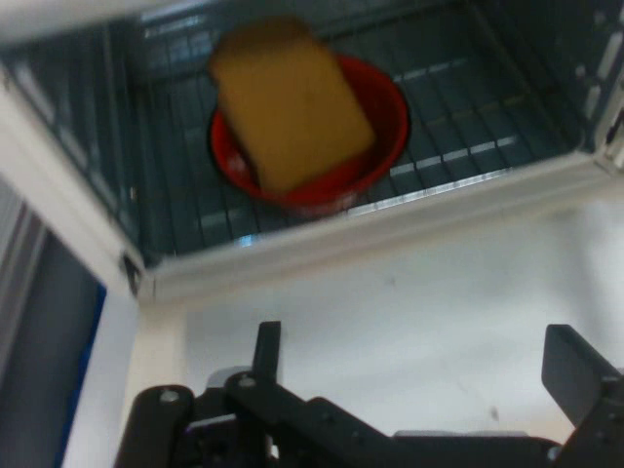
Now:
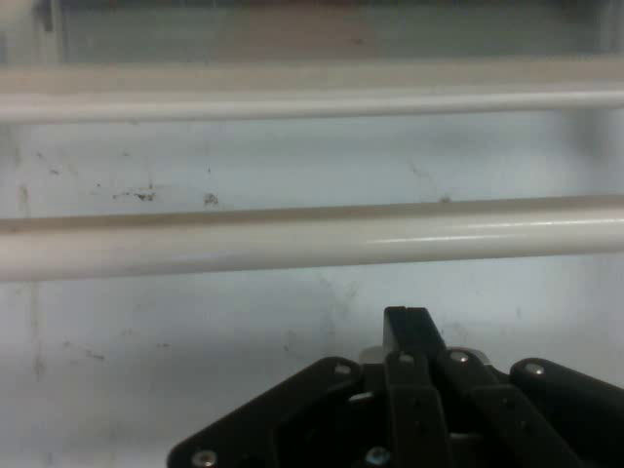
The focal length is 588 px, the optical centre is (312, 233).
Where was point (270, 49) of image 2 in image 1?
[329, 303]
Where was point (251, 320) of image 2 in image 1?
out of view
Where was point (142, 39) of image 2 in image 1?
[231, 320]
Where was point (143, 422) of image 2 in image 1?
out of view
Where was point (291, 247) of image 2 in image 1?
out of view
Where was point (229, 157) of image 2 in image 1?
hidden
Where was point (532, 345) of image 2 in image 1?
out of view
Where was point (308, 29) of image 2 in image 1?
[354, 278]
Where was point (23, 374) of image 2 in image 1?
out of view
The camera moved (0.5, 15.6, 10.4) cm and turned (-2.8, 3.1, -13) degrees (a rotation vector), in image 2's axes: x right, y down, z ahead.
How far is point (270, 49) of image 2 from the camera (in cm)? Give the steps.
In image 1: (329, 303)
Lens distortion: small
Corrected for the turn = (329, 303) rotated by (2.8, -3.1, 13) degrees = (285, 273)
Disparity in y = 273 - 49 = 224 px
Pixels from centre = 273 - 233 = 40 px
Depth = (focal length * move down - pixels from centre * move ahead) / disparity = (588 * 15.6 - 40 * 10.4) / 224 = (9172.8 - 416) / 224 = 8756.8 / 224 = 39.1 cm
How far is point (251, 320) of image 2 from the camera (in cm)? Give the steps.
In image 1: out of view, so can't triangulate
Estimated depth: about 29.5 cm
